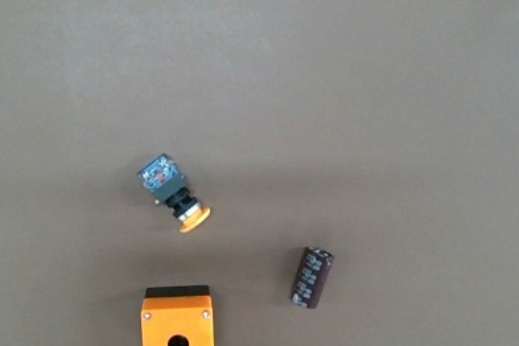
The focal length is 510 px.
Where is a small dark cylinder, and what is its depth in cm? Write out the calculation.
Pixel: (312, 277)
Edges: (301, 307), (320, 248)
Apparent size = sqrt((320 - 301)^2 + (307 - 248)^2) = 62 px
True size ≈ 6.7 cm
Depth = focal length * true size / apparent size = 510 * 6.7 / 62 = 55.1 cm
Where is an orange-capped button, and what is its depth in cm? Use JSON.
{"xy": [174, 196], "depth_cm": 52.1}
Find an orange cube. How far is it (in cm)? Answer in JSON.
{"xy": [176, 337], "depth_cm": 53.4}
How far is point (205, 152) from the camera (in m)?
0.539
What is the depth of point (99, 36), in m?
0.512
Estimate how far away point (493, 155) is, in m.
0.550
